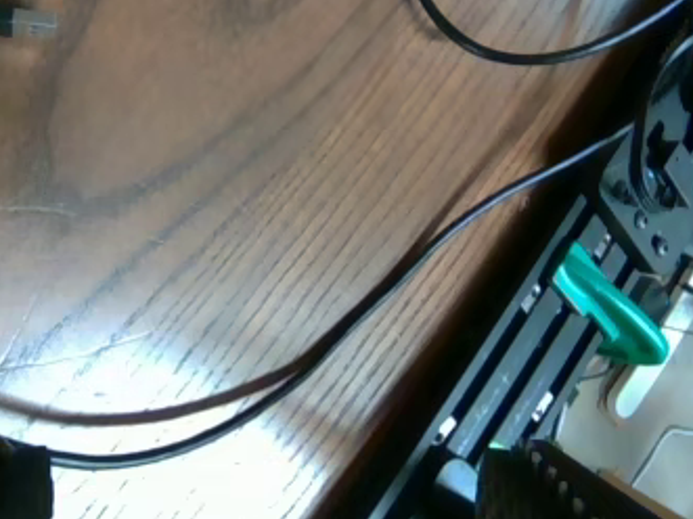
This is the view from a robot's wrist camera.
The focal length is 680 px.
Guess how far the spot at pixel (564, 164) is from the lens.
[A] 32.2 cm
[B] 69.7 cm
[C] 327.9 cm
[D] 151.2 cm

[A]

Estimate depth: the spot at pixel (189, 34).
[A] 6.7 cm
[B] 23.5 cm
[C] 12.5 cm
[D] 44.0 cm

[B]

What is the distance between the camera and the spot at pixel (666, 386)?
[A] 624.2 cm
[B] 172.3 cm
[C] 327.9 cm

[B]

Straight-line distance, the spot at pixel (189, 34) to the spot at pixel (666, 386)?
[A] 20.4 cm
[B] 85.1 cm
[C] 41.7 cm
[D] 173.7 cm

[D]

Depth reading at the spot at pixel (143, 216)?
[A] 43.3 cm
[B] 23.1 cm
[C] 12.3 cm

[B]

From the camera, how far is the spot at pixel (258, 321)?
[A] 43.4 cm
[B] 25.9 cm

[B]

Estimate the camera's range to the spot at pixel (7, 398).
[A] 43.9 cm
[B] 21.0 cm

[B]

